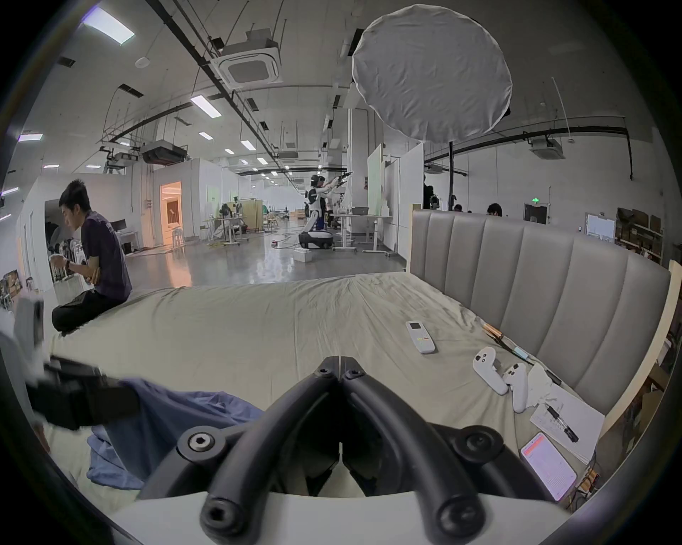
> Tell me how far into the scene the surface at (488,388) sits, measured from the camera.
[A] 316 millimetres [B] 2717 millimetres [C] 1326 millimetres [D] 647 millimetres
A
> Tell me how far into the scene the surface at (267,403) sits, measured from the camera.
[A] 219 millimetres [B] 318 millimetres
B
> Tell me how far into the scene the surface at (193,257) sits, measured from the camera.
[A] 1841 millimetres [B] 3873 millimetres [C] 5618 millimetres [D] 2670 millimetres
B
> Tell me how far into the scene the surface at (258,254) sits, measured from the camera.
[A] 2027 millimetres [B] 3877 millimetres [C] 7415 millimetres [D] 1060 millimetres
B
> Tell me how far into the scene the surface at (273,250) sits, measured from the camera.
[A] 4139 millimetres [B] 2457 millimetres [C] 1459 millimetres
A
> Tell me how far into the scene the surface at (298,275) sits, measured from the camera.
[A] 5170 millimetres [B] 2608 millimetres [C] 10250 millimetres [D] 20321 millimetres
B
